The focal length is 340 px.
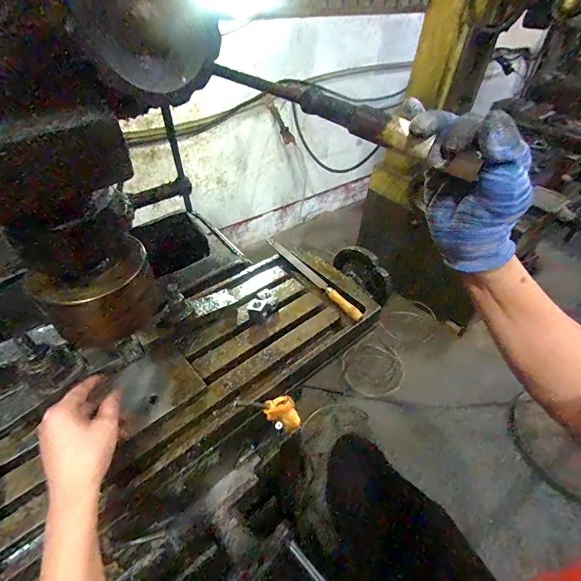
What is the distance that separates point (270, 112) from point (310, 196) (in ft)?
2.272

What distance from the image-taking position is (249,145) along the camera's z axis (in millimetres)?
1757

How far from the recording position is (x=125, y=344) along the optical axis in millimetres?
495

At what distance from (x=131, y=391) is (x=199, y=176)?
1.444m

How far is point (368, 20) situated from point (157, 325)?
186.5 centimetres

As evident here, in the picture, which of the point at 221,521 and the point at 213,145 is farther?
the point at 213,145

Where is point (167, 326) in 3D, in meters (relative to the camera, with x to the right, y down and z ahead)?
(-0.191, 0.056, 0.533)

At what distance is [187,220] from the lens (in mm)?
738

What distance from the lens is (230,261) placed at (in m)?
0.689

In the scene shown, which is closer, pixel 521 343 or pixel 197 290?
pixel 521 343

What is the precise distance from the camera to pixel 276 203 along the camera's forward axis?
6.765 feet

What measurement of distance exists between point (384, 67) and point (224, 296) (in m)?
1.928

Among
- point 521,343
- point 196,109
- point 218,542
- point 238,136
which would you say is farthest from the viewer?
point 238,136

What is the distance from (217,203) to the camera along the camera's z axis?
182.9cm

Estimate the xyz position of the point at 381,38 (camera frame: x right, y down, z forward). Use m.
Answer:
(0.458, -1.268, 1.734)

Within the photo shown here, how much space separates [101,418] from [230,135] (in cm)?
159.0

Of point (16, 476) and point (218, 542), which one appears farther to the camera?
point (218, 542)

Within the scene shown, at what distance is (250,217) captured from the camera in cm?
202.2

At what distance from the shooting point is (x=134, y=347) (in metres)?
0.499

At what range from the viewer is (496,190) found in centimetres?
23.3

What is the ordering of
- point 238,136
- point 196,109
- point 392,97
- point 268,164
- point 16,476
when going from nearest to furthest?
point 16,476 → point 196,109 → point 238,136 → point 268,164 → point 392,97

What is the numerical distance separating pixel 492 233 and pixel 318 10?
1.790 metres

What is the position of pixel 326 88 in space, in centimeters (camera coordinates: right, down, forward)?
(21.0, -116.7, 198.7)
